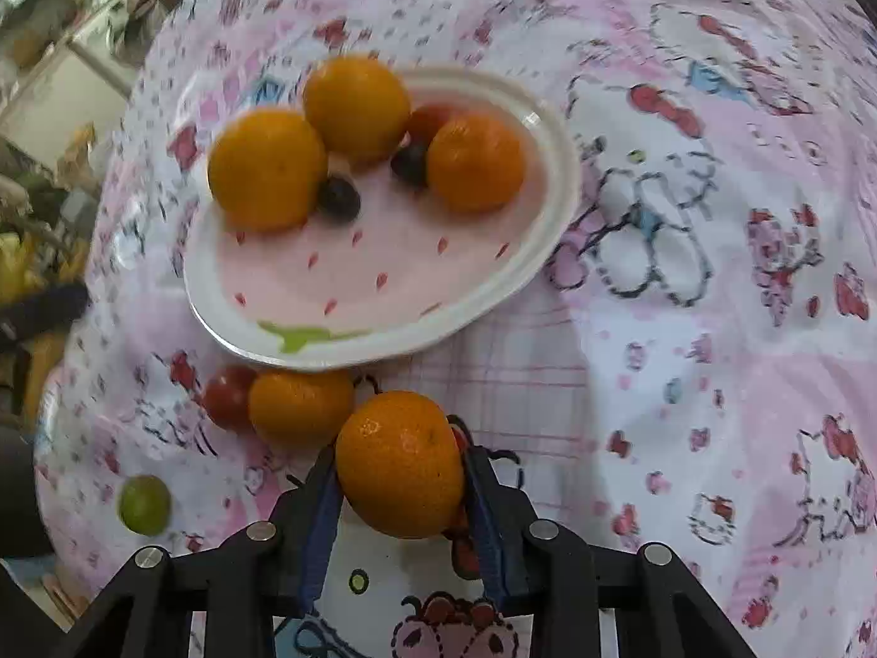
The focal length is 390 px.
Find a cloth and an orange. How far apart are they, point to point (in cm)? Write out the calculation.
Cloth: pixel (704, 379), depth ≈ 10.9 cm
Orange: pixel (395, 453), depth ≈ 9.8 cm
Gap across the image ≈ 11.2 cm
Depth gap = 10.9 − 9.8 = 1.1 cm
Distance = √(gap across the image² + depth gap²) = √(11.2² + 1.1²) = 11.3 cm
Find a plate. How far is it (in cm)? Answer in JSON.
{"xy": [318, 296], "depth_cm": 17.4}
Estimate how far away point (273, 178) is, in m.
0.16
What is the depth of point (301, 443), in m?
0.14
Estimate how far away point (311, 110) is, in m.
0.17
